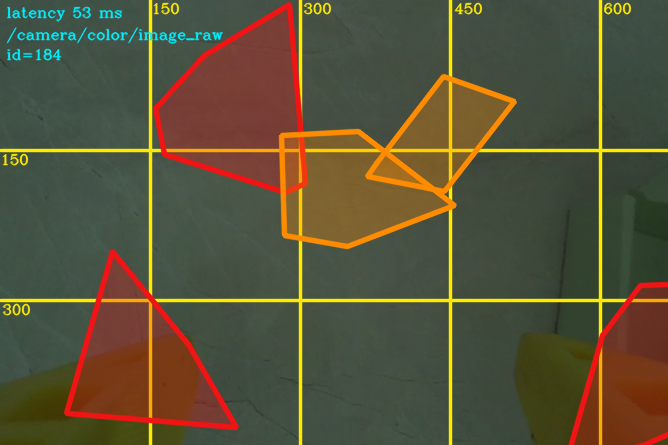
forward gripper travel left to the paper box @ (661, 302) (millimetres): 127
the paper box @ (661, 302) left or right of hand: right
